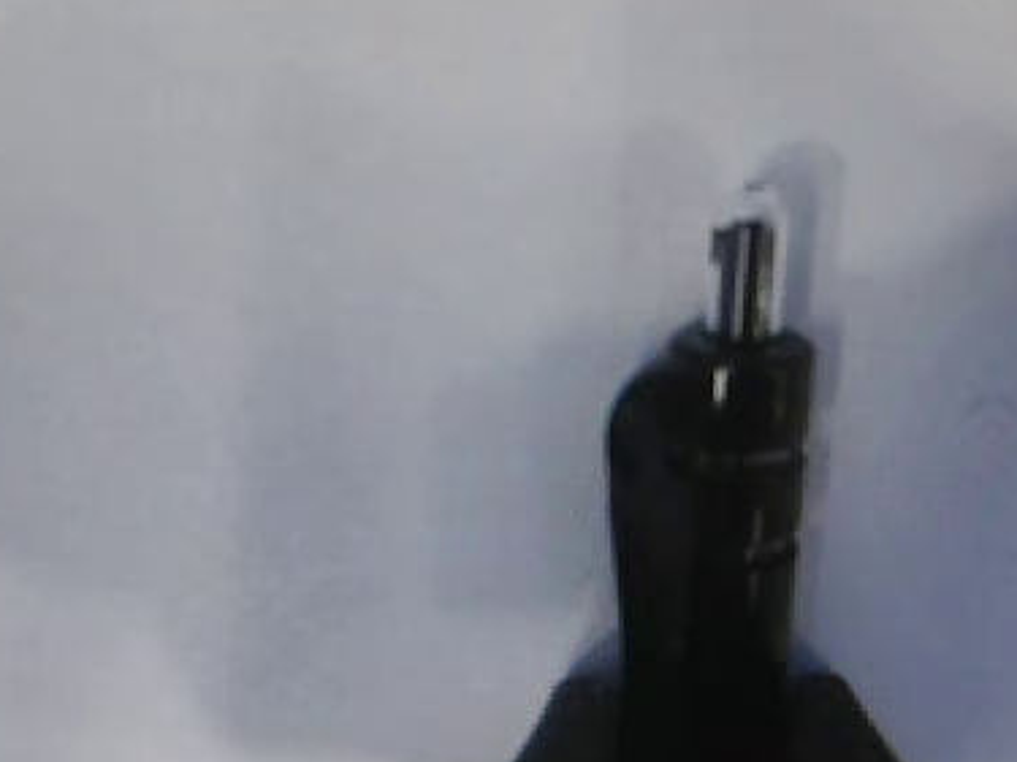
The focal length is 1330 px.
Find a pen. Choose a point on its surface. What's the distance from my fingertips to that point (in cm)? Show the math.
Where the fingertips would meet: at (692, 715), depth ≈ 12.1 cm
Pen: at (709, 427), depth ≈ 10.0 cm
Ahead = object depth - fingertip depth = 10.0 - 12.1 = -2.1 cm
Right of the fingertips ≈ 0.1 cm
Down from the fingertips ≈ -2.6 cm
Distance = sqrt(ahead^2 + right^2 + down^2) = sqrt((-2.1)^2 + 0.1^2 + (-2.6)^2) = 3.3 cm
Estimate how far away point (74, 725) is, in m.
0.12
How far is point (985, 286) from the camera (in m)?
0.11
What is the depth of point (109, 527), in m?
0.12
